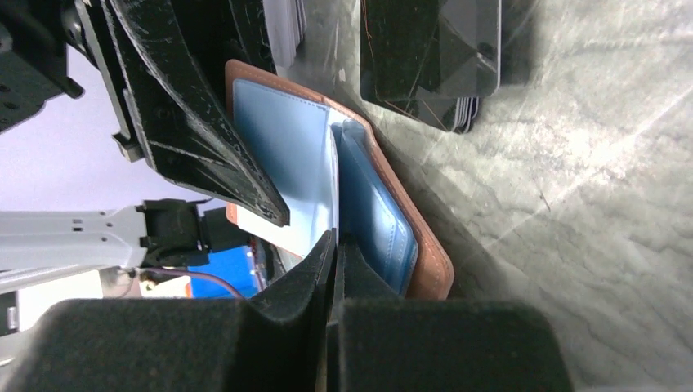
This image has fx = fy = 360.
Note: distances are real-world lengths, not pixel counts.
The distance of point (x=637, y=342) from point (x=423, y=43) is about 83 millimeters.
The camera sees point (x=308, y=285) at a depth of 87 millimeters.
Comparing how far point (x=430, y=181) and point (x=637, y=342) are from the camera, the nearer is point (x=637, y=342).
From the camera's viewpoint, the closer of point (x=423, y=43) and point (x=194, y=137) is point (x=423, y=43).
The offset in depth of point (x=183, y=248) relative to point (x=366, y=291) is 364 millimeters.
Measured in 3D, the distance from point (x=308, y=285) to point (x=430, y=181) is 55 millimeters.
